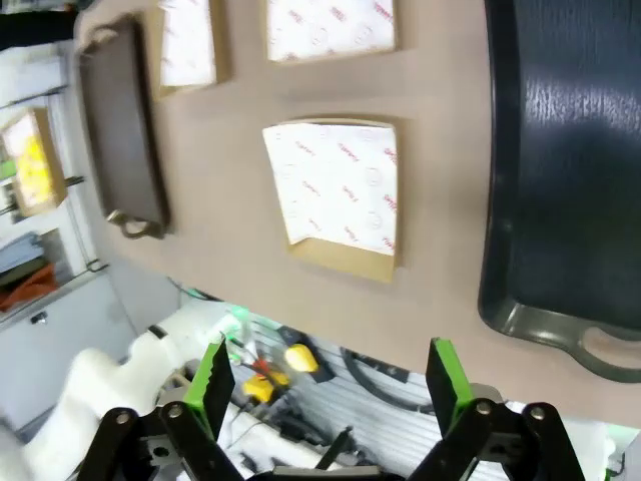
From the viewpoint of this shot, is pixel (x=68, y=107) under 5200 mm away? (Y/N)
Y
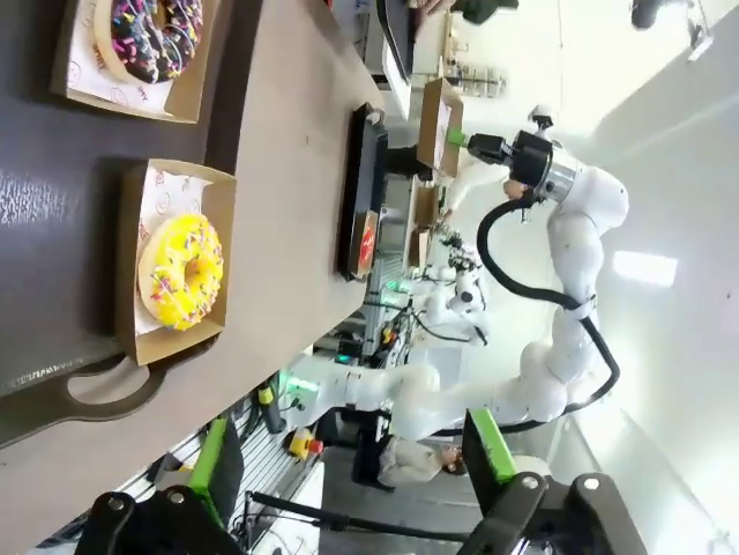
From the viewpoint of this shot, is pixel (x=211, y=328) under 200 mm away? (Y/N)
N
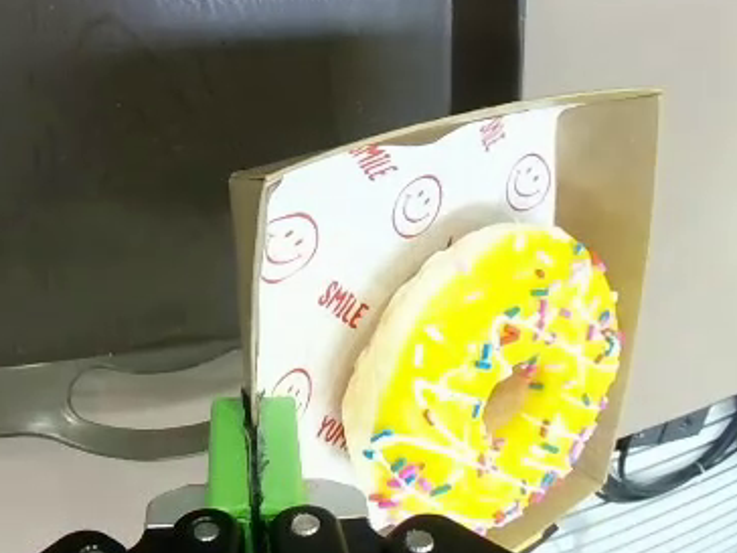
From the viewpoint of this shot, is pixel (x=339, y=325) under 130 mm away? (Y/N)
N
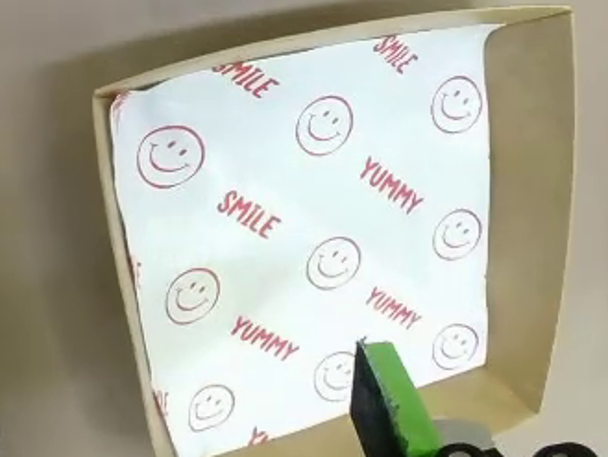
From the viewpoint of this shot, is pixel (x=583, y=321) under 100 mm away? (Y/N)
N
